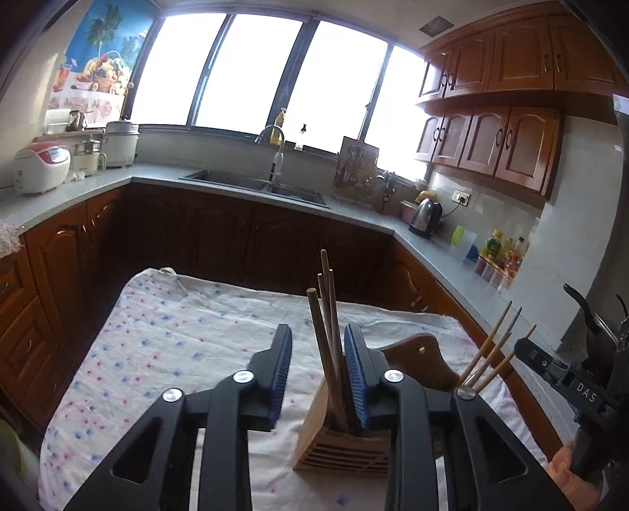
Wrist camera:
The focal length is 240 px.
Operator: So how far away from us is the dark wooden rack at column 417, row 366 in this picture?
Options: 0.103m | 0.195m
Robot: 0.195m
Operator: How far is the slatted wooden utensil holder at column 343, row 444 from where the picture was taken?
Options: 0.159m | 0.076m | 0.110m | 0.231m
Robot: 0.159m
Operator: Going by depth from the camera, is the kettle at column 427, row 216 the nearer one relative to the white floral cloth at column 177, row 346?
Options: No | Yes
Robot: No
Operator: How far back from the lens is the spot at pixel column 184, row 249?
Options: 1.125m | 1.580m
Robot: 1.125m
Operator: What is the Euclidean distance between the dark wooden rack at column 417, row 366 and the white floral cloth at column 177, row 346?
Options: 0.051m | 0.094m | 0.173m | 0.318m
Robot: 0.318m
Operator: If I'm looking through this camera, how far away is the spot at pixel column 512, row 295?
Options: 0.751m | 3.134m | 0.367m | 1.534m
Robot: 0.751m
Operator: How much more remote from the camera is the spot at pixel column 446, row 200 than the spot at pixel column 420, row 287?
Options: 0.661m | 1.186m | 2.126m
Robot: 0.661m
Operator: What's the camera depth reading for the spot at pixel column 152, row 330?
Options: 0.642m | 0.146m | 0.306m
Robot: 0.306m
